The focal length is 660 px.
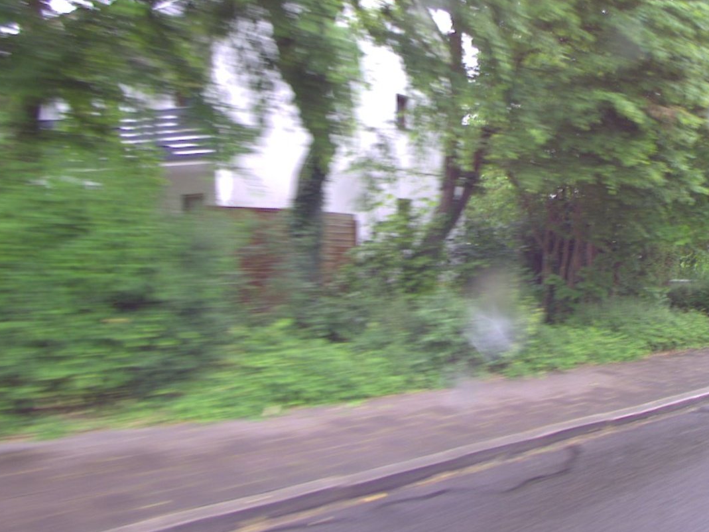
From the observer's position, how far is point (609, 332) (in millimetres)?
11946

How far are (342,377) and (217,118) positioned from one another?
3017 mm

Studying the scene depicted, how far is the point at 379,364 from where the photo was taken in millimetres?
8298

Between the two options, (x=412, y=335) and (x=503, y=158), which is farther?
(x=503, y=158)

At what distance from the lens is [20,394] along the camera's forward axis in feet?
18.0

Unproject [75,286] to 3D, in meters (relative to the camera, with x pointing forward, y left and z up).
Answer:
(5.60, 2.27, -0.17)

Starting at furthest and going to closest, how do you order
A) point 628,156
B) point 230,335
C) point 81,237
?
point 628,156, point 230,335, point 81,237

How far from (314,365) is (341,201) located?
9316 mm

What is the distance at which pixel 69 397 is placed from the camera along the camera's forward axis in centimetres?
604

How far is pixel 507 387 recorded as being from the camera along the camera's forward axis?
27.1 feet

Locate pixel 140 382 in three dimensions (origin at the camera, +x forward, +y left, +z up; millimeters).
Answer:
(6524, 2058, -1085)

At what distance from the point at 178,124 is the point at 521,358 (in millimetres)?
5684

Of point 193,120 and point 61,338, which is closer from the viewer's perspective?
point 61,338

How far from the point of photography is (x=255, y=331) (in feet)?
24.4

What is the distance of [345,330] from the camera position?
9725 millimetres

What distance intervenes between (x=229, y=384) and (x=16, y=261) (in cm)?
221

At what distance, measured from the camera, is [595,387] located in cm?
862

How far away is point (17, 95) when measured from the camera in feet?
22.2

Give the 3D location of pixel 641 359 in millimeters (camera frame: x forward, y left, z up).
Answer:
(11090, -5000, -1567)

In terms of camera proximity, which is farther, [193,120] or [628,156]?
[628,156]

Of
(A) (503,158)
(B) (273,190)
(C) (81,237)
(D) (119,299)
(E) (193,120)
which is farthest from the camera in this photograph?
(B) (273,190)

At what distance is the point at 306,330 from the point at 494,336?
2645 mm

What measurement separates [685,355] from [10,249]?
36.9 feet
